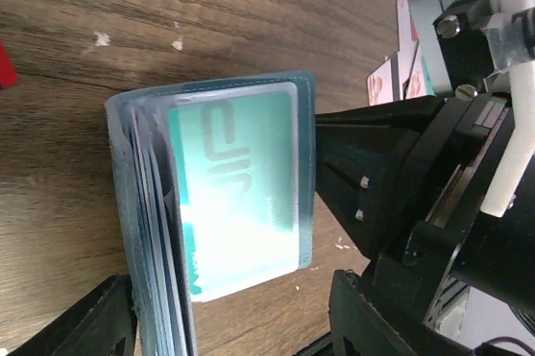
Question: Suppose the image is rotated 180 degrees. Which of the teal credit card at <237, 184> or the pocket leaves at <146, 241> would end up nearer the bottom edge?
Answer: the teal credit card

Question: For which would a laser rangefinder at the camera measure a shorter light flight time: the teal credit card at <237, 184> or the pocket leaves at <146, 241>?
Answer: the pocket leaves

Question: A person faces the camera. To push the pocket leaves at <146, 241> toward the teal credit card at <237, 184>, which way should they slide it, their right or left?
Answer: left

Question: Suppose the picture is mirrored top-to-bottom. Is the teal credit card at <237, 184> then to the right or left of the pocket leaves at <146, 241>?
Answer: right

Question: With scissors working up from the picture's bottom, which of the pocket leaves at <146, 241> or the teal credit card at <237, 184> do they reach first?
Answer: the pocket leaves

